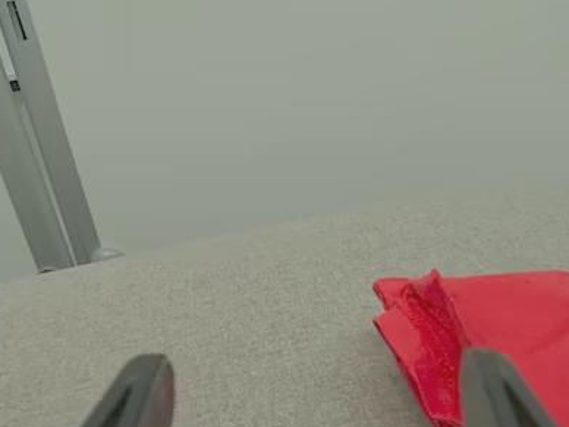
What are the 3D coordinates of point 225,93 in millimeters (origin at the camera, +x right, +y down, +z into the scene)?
(-57, -111, 704)

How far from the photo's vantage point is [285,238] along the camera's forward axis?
456 mm

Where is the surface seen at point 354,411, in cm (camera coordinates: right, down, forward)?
(2.9, 8.3, 29.4)

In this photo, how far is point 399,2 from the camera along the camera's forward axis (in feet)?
2.239

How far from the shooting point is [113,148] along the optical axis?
715 mm

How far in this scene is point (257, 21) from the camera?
26.78 inches

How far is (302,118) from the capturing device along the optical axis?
71.6 centimetres

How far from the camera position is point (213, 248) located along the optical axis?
455 mm

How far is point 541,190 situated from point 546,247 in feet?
0.296

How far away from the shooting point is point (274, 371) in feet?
1.065

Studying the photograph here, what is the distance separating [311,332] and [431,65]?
425 millimetres

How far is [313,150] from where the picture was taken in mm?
730

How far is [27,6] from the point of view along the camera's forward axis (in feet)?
2.172

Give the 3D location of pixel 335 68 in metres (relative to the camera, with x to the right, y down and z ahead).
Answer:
(0.047, -0.134, 0.701)

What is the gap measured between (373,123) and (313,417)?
18.42 inches
